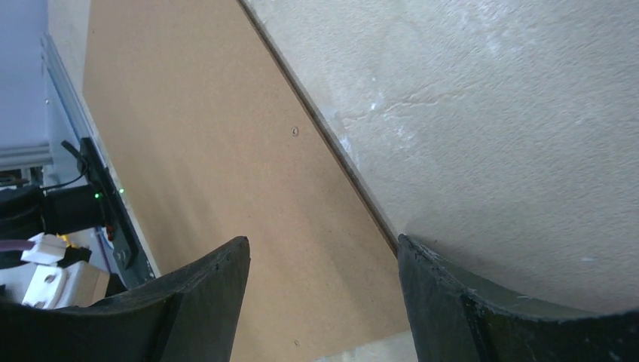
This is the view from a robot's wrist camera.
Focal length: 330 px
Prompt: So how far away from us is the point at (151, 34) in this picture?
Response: 266 millimeters

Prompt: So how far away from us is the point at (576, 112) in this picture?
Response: 99 millimeters

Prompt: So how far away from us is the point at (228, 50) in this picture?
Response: 203 millimeters

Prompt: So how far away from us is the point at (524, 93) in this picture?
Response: 106 millimeters

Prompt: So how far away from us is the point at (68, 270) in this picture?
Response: 229 millimeters

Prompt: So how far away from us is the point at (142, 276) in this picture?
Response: 440 millimeters

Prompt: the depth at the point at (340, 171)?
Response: 165 millimeters

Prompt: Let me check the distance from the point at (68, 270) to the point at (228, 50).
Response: 191 millimeters

